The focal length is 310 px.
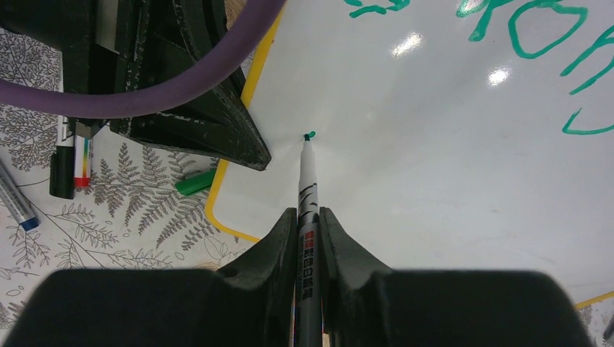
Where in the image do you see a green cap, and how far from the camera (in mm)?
(195, 183), 262 mm

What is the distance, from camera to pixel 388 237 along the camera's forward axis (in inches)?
9.67

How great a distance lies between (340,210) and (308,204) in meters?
0.09

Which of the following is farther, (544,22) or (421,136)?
(421,136)

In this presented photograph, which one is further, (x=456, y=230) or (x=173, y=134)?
(x=456, y=230)

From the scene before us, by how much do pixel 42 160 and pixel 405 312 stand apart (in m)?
0.30

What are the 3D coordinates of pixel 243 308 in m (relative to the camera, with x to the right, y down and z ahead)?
(-0.010, 0.020, 0.047)

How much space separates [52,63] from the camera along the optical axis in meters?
0.23

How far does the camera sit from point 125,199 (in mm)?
257

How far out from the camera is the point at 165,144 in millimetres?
176

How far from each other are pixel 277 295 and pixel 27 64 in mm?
283

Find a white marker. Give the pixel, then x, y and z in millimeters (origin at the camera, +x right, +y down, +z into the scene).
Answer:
(307, 191), at (-1, 7, 152)

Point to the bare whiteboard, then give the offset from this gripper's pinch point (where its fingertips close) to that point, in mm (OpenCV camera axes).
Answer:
(434, 181), offset (81, -15, 52)

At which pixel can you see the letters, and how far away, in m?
(536,30), 0.135 m

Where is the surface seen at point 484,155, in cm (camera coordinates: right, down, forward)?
(10.3, -1.3, 18.3)

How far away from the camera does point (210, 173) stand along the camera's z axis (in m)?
0.27

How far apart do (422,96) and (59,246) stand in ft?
0.95

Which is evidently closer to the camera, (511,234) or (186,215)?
(511,234)

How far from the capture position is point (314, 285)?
0.10m

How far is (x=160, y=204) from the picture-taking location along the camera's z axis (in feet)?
0.87

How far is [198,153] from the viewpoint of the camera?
18.6 centimetres
